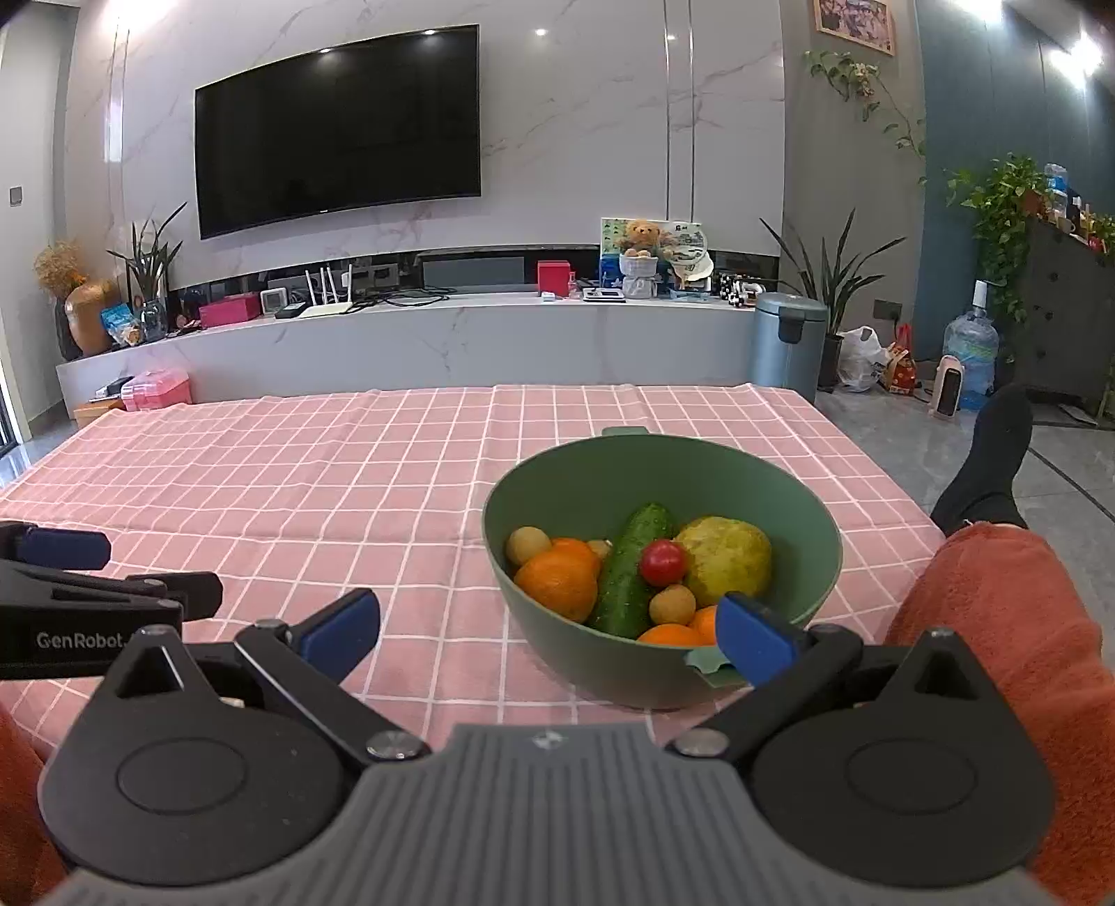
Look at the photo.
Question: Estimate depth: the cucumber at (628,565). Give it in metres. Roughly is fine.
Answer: 0.30m

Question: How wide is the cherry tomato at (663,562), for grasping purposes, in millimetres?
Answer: 28mm

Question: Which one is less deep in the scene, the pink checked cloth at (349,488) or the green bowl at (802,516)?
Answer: the green bowl

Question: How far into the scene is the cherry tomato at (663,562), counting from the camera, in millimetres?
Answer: 281mm

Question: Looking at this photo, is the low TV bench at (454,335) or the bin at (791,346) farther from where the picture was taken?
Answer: the low TV bench

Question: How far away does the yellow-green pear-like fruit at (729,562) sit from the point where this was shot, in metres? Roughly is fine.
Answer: 0.28m

